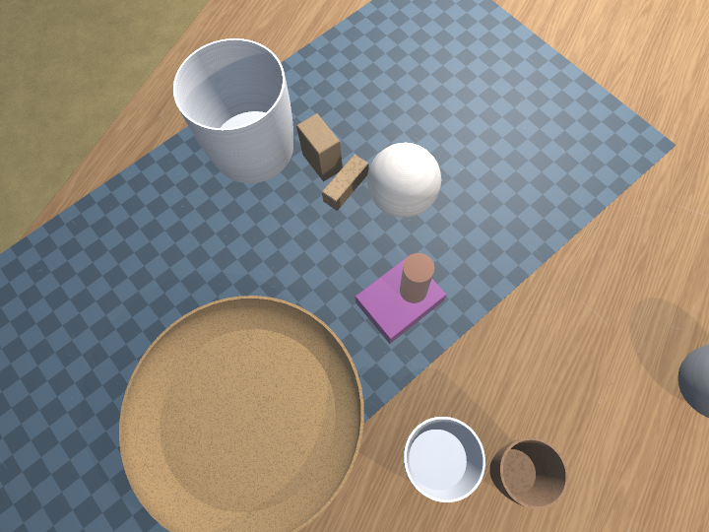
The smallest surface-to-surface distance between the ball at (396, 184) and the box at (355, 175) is 0.4 inches.
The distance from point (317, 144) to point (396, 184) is 3.3 inches.
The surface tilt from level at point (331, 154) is 90 degrees.
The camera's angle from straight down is 20 degrees.
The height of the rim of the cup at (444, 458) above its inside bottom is 1.7 inches.
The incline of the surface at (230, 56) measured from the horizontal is 89 degrees.
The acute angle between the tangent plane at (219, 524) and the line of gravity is 58 degrees.
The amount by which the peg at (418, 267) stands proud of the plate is 2.2 inches.
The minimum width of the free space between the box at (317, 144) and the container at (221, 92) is 0.2 inches.
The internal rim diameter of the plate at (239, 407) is 7.5 inches.
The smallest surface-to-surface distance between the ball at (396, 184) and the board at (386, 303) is 1.4 inches.
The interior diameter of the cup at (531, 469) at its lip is 1.7 inches.
